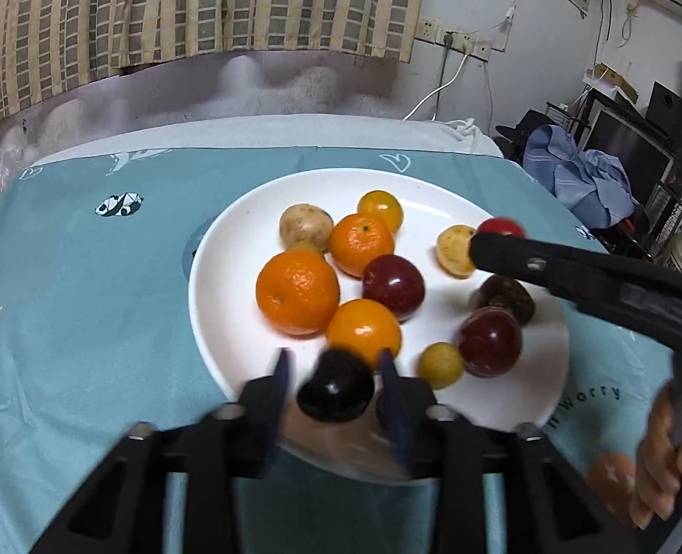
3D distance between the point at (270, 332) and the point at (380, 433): 8.5 cm
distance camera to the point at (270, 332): 17.2 cm
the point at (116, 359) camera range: 14.2 cm
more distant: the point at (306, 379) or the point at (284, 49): the point at (284, 49)
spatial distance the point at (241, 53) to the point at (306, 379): 92.5 cm
